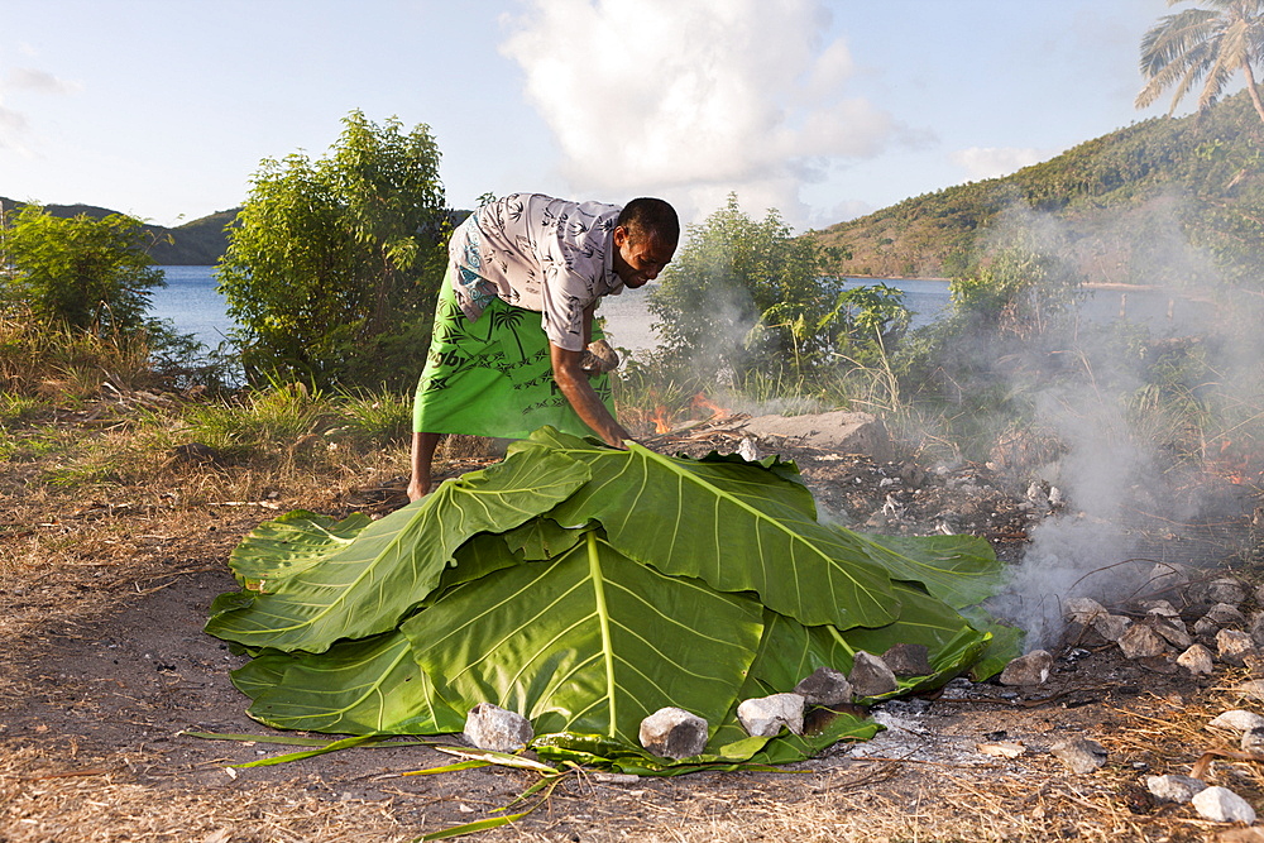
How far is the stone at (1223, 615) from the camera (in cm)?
251.2
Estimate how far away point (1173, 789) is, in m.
1.621
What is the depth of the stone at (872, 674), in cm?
212.5
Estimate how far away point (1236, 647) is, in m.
2.236
